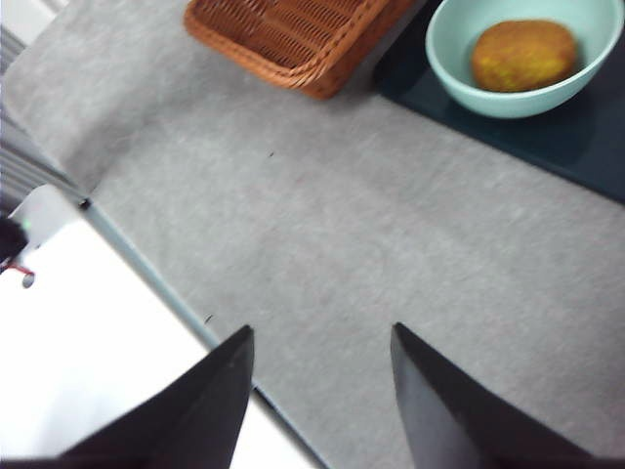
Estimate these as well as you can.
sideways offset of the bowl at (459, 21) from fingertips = right by 10.5 cm
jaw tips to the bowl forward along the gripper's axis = 26.7 cm
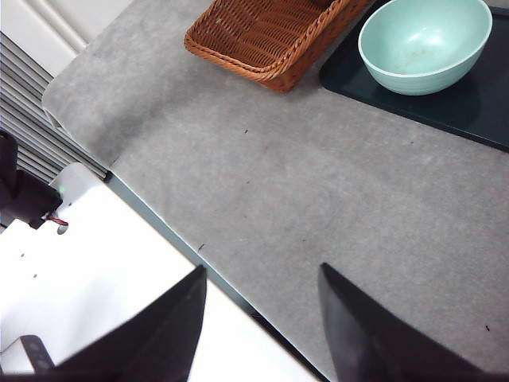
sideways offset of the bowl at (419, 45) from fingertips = right by 17.7 cm
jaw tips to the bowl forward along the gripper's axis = 33.0 cm
